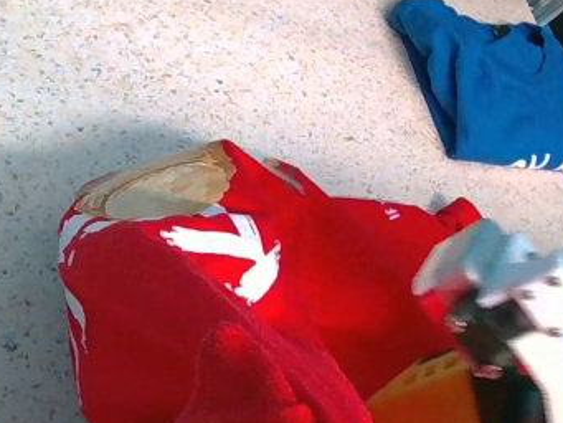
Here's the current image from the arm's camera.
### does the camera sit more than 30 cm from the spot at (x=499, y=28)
yep

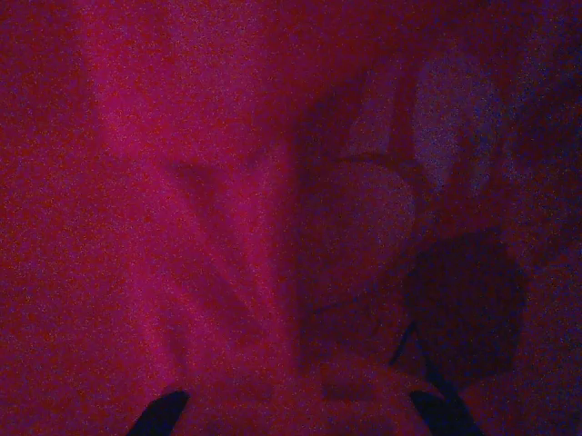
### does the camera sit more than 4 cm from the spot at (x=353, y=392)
yep

